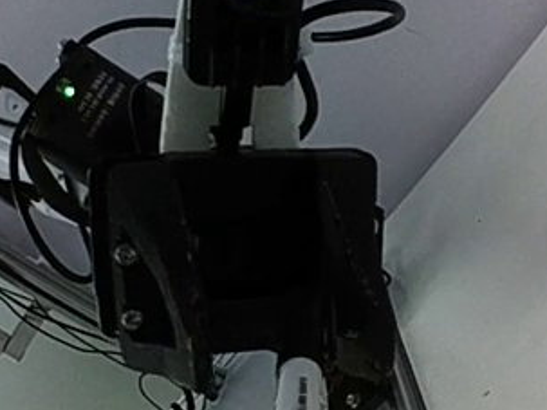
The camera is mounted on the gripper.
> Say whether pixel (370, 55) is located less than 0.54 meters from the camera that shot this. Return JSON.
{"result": false}
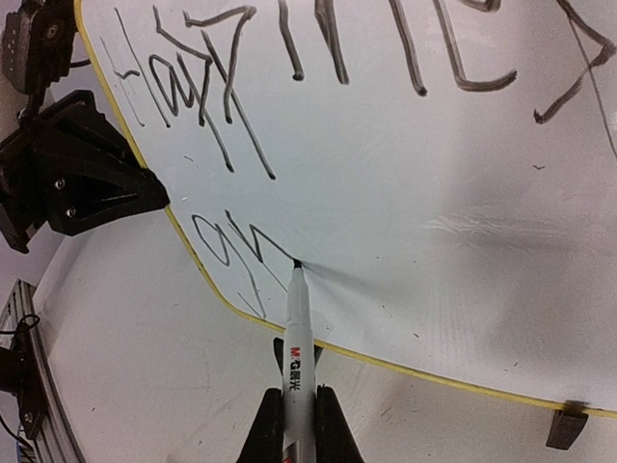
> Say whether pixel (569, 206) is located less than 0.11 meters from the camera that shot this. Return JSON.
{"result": true}
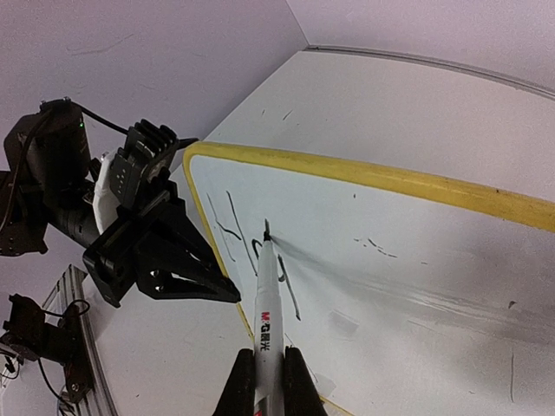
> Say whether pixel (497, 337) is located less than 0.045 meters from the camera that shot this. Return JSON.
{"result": false}
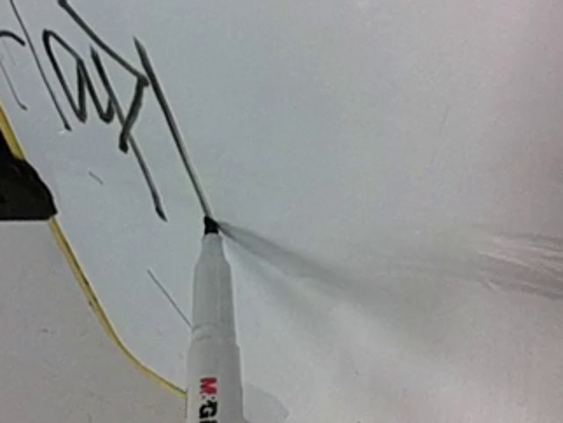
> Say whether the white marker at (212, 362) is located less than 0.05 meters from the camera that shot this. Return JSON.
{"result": false}
